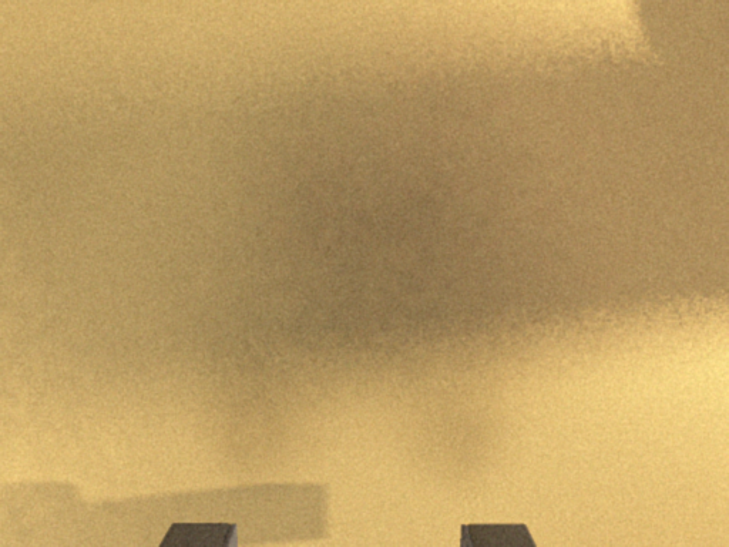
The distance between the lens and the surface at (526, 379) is 10 centimeters.
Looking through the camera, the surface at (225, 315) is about 9 centimeters away.
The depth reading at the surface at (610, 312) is 9 centimeters.
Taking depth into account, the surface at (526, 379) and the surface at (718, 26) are 6 centimeters apart.
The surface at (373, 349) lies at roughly 10 centimeters from the camera.
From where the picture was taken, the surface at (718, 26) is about 8 centimeters away.
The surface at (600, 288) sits 9 centimeters from the camera.
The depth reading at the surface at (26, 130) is 9 centimeters.
